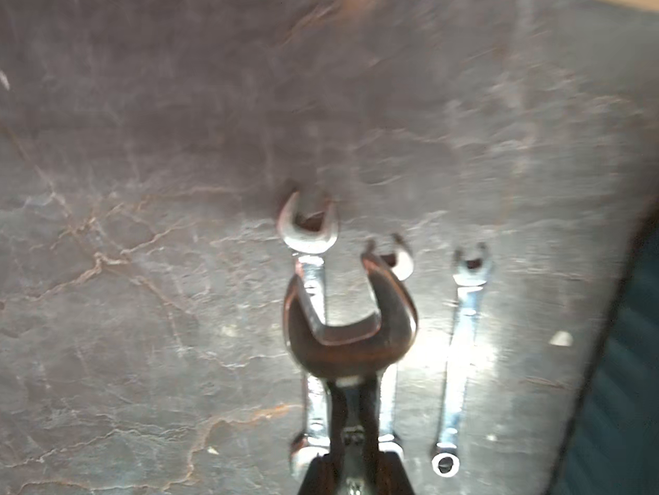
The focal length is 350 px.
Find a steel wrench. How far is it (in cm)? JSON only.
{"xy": [471, 274], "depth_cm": 16.5}
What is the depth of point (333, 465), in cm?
8.7
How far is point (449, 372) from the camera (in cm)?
18.0
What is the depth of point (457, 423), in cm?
19.0
